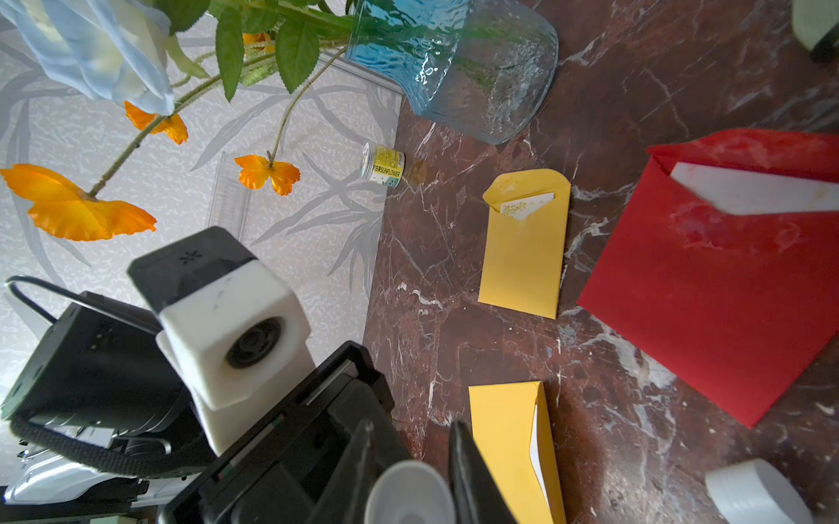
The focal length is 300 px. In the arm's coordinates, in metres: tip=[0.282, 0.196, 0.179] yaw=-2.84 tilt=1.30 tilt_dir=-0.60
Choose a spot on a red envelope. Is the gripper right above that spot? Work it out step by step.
Red envelope: pixel (709, 308)
Spot straight below the gripper: (705, 420)
Offset right in the picture ≈ 0.019 m
Offset up in the picture ≈ 0.054 m
Picture right, in the arm's axes = (cos(yaw), sin(yaw)) = (cos(-2.84), sin(-2.84)) = (-0.955, -0.297)
Picture up, in the arm's axes = (-sin(yaw), cos(yaw)) = (0.297, -0.955)
Move = offset right × picture right + offset up × picture up = 0.019 × (-0.955, -0.297) + 0.054 × (0.297, -0.955) = (-0.002, -0.057) m
Target = tip + move = (0.282, 0.196) + (-0.002, -0.057) = (0.280, 0.139) m
Distance to move = √((-0.002)² + (-0.057)²) = 0.057 m
Lined up (within 0.02 m)? 0.057 ≥ 0.02, so no
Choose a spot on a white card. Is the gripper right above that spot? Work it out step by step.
White card: pixel (749, 191)
Spot straight below the gripper: (705, 420)
Offset right in the picture ≈ 0.051 m
Offset up in the picture ≈ 0.104 m
Picture right, in the arm's axes = (cos(yaw), sin(yaw)) = (cos(-2.84), sin(-2.84)) = (-0.955, -0.297)
Picture up, in the arm's axes = (-sin(yaw), cos(yaw)) = (0.297, -0.955)
Move = offset right × picture right + offset up × picture up = 0.051 × (-0.955, -0.297) + 0.104 × (0.297, -0.955) = (-0.018, -0.114) m
Target = tip + move = (0.282, 0.196) + (-0.018, -0.114) = (0.264, 0.082) m
Distance to move = √((-0.018)² + (-0.114)²) = 0.115 m
Lined up (within 0.02 m)? 0.115 ≥ 0.02, so no
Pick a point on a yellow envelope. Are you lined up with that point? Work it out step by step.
Yellow envelope: pixel (521, 264)
Spot straight below the gripper: (705, 420)
Offset right in the picture ≈ -0.108 m
Offset up in the picture ≈ 0.126 m
Picture right, in the arm's axes = (cos(yaw), sin(yaw)) = (cos(-2.84), sin(-2.84)) = (-0.955, -0.297)
Picture up, in the arm's axes = (-sin(yaw), cos(yaw)) = (0.297, -0.955)
Move = offset right × picture right + offset up × picture up = -0.108 × (-0.955, -0.297) + 0.126 × (0.297, -0.955) = (0.141, -0.088) m
Target = tip + move = (0.282, 0.196) + (0.141, -0.088) = (0.423, 0.108) m
Distance to move = √(0.141² + (-0.088)²) = 0.166 m
Lined up (within 0.02 m)? 0.166 ≥ 0.02, so no
